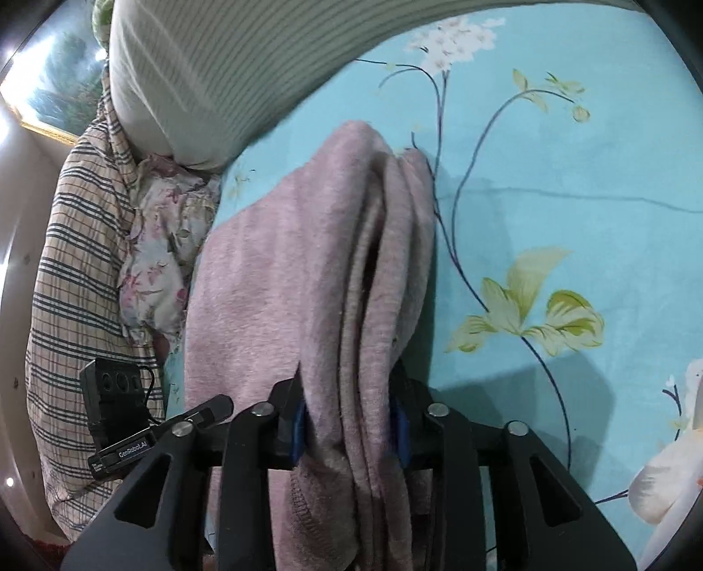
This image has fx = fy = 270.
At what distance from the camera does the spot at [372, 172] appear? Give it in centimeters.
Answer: ~10.2 cm.
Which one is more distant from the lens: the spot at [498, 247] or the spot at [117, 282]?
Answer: The spot at [117, 282].
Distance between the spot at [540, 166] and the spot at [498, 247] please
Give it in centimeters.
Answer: ~4.3 cm.
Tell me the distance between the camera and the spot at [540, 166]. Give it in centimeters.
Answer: ~8.5 cm.
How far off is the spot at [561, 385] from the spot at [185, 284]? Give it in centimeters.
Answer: ~62.5 cm.
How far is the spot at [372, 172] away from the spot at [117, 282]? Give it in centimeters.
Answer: ~66.0 cm.
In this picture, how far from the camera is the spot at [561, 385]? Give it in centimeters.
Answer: ~7.3 cm.
